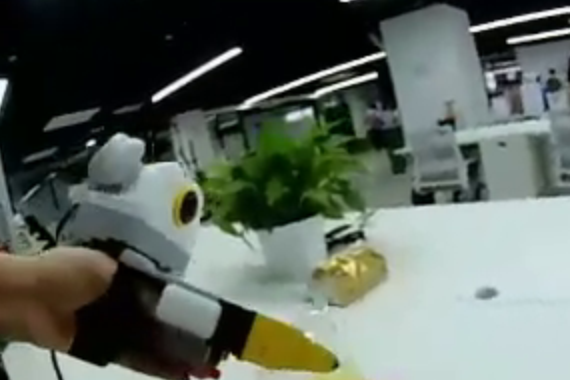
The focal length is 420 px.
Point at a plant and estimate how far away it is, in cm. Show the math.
Pixel: (289, 181)
Opposite edges: (274, 133), (290, 223)
Span in the image = √((290 − 274)² + (223 − 133)²) = 91 px
Physical span ≈ 19.3 cm
Distance from the camera = focal length × physical span ÷ span in the image = 420 × 19.3 ÷ 91 = 89.1 cm
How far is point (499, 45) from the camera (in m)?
5.200
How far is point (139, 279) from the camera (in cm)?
21.4
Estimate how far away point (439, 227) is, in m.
1.076
